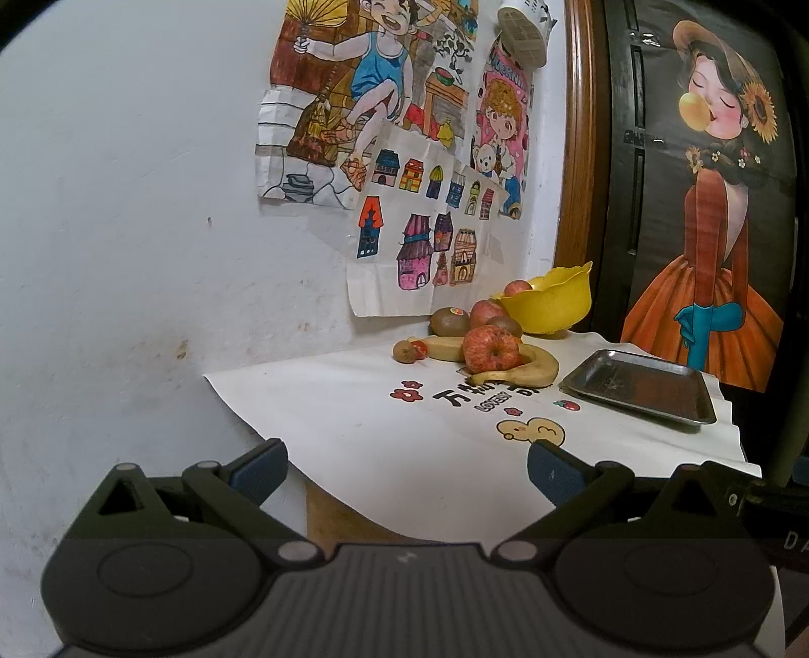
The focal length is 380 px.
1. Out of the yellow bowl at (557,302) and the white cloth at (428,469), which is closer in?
white cloth
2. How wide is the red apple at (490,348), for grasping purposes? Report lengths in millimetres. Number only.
67
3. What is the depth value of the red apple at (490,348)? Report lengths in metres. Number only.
0.424
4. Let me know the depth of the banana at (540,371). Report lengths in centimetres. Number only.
42.0
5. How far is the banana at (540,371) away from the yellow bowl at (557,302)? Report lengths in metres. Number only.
0.275
